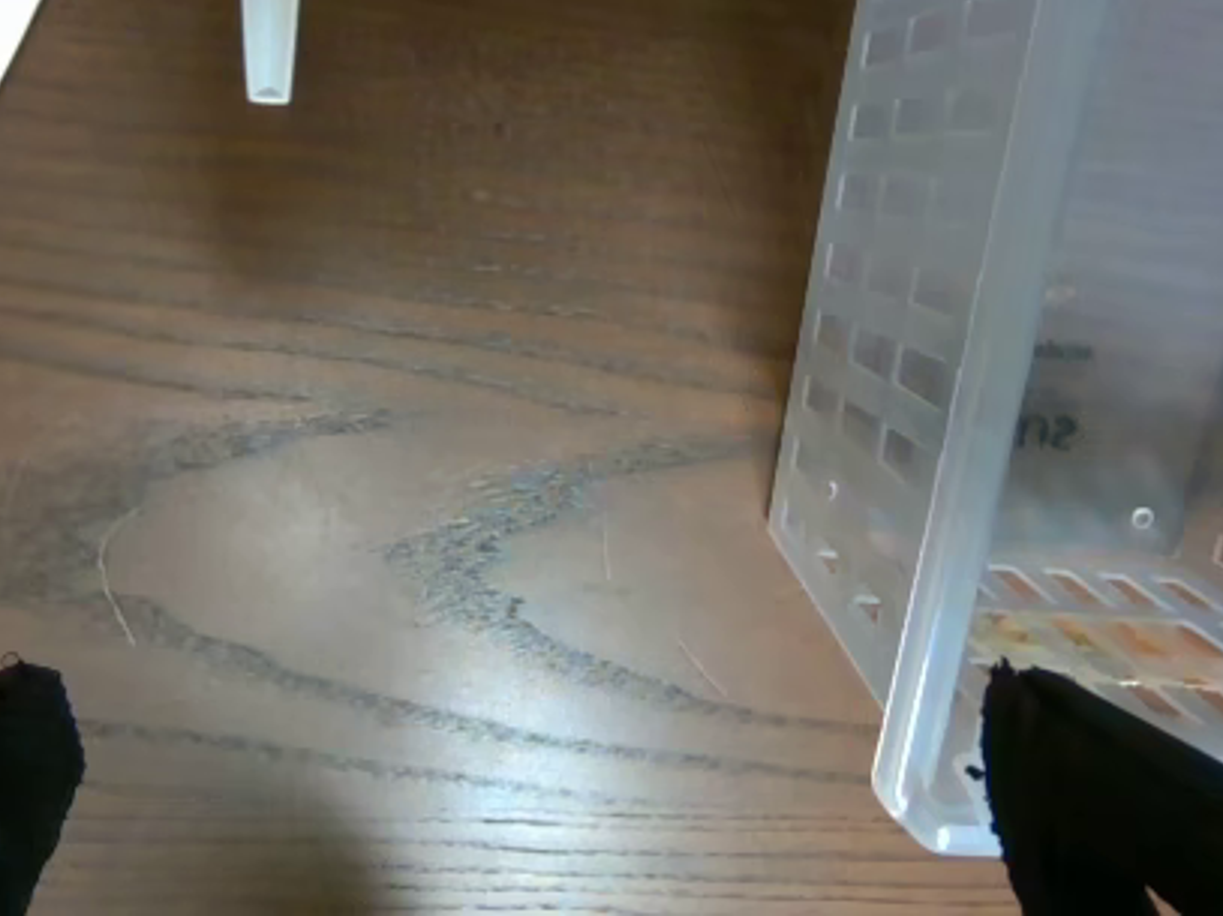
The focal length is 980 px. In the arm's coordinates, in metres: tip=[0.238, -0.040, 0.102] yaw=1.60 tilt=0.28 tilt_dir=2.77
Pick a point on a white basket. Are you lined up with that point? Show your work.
White basket: pixel (1143, 265)
Going straight down, the gripper lands at: (453, 430)
Error right in the image ≈ 0.151 m
Error up in the image ≈ 0.036 m
Image right, in the arm's axes = (cos(yaw), sin(yaw)) = (cos(1.60), sin(1.60)) = (-0.029, 1.000)
Image up, in the arm's axes = (-sin(yaw), cos(yaw)) = (-1.000, -0.029)
Move = error right × image right + error up × image up = 0.151 × (-0.029, 1.000) + 0.036 × (-1.000, -0.029) = (-0.040, 0.150) m
New position = tip + move = (0.238, -0.040) + (-0.040, 0.150) = (0.198, 0.110) m
Length of the move = √((-0.040)² + 0.150²) = 0.155 m
Lined up (within 0.02 m)? 0.155 ≥ 0.02, so no
